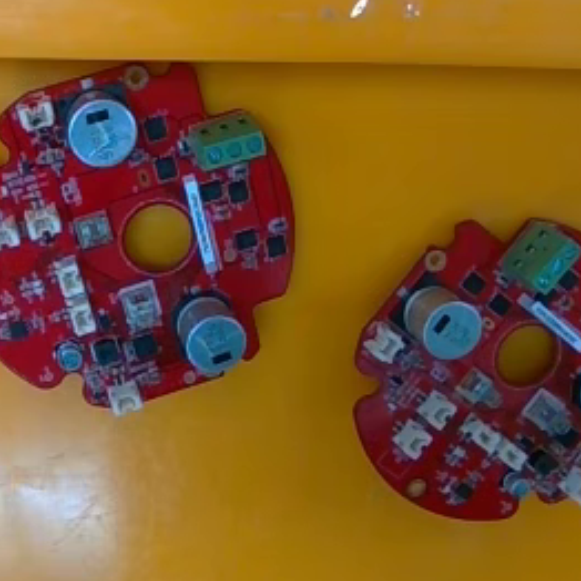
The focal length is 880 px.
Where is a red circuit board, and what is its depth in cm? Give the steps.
Location: (21, 304)
Endpoints: (61, 82), (181, 388)
Span in the image = √((181 − 61)² + (388 − 82)²) = 329 px
Physical span ≈ 9.0 cm
Distance from the camera = focal length × physical span ÷ span in the image = 880 × 9.0 ÷ 329 = 24.1 cm
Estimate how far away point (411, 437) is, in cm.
24.5
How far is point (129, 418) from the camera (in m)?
0.26
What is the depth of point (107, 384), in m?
0.24
